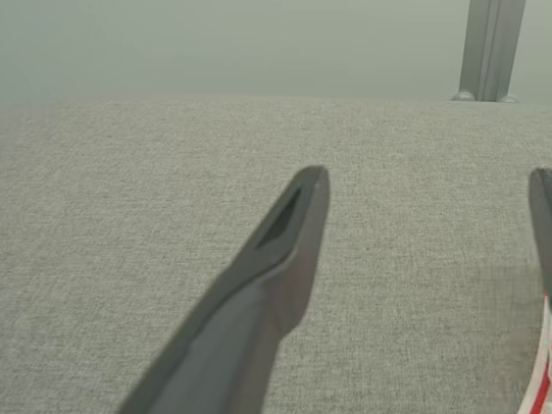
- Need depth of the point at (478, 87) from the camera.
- 28.8 in
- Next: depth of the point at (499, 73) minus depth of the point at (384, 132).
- 12.7 in
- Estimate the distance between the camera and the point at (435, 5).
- 26.4 in
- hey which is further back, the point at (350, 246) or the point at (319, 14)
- the point at (319, 14)
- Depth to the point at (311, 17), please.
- 28.0 in
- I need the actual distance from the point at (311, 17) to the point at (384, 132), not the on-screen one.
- 15.5 in
